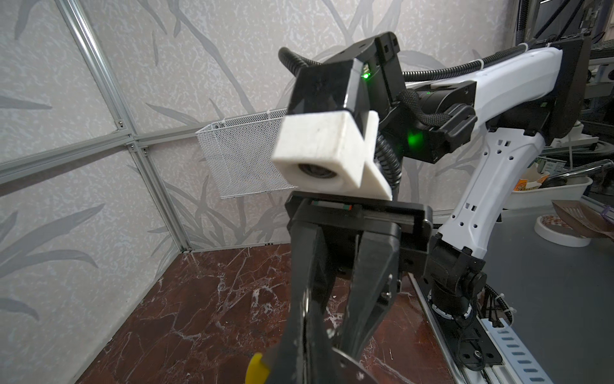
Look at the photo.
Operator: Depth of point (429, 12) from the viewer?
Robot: 0.50 meters
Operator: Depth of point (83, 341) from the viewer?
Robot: 0.48 meters
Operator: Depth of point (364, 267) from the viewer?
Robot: 0.12 meters
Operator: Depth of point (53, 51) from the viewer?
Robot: 0.49 meters
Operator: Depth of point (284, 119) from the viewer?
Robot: 0.09 meters
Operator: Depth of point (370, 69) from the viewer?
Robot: 0.16 meters
